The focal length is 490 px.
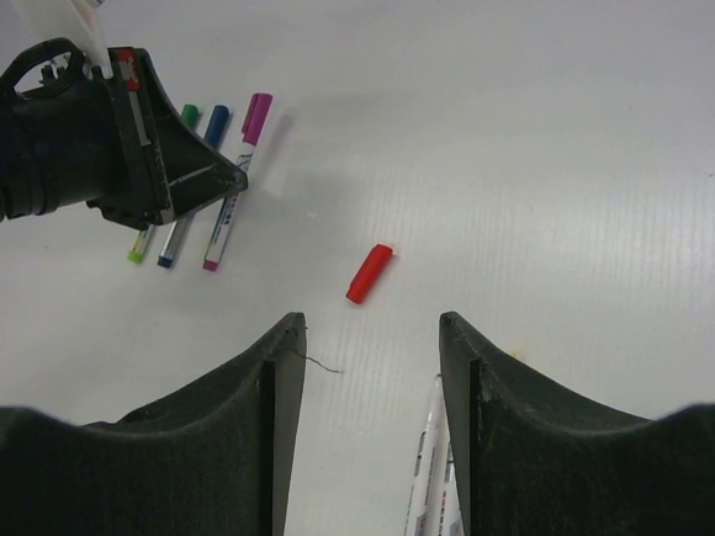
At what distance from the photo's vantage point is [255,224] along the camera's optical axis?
0.37 metres

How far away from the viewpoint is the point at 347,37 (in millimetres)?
387

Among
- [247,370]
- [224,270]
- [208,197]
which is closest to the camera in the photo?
[247,370]

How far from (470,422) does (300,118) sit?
0.33m

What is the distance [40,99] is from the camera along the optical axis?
0.25 m

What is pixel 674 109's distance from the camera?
0.900 ft

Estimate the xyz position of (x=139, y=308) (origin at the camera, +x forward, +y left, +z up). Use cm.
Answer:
(38.6, 17.1, -3.2)

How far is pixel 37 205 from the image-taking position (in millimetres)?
247

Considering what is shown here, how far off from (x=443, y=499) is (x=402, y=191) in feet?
0.63

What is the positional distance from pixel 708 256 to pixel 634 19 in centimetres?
16.2

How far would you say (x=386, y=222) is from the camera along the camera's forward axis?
0.33m

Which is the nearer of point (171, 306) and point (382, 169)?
point (382, 169)

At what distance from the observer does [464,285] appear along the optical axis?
293 mm

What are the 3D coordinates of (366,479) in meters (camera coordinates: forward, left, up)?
(0.281, -0.005, -0.124)

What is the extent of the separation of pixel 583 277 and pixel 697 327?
0.197 feet

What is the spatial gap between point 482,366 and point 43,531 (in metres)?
0.08

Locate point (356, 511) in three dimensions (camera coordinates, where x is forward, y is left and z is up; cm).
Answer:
(27.7, 0.0, -14.1)

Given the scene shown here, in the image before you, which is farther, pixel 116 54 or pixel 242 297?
pixel 242 297

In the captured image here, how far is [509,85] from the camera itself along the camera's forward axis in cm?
32.0

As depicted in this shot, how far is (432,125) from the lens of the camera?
334 mm

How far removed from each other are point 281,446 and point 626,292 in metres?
0.22

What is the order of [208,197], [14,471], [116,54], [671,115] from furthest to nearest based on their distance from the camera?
[208,197] > [671,115] > [116,54] > [14,471]
